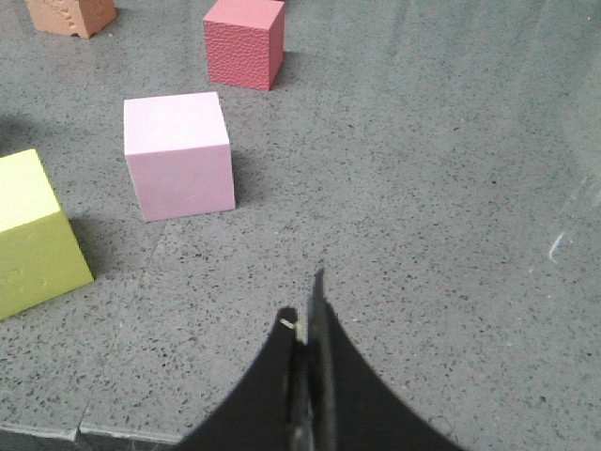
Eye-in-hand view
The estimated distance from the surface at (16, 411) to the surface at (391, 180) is 28 cm.
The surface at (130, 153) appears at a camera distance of 28 cm.
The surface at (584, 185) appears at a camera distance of 37 cm.
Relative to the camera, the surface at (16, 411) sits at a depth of 23 cm.
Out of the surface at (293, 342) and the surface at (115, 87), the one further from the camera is the surface at (115, 87).
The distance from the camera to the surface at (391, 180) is 36 cm.
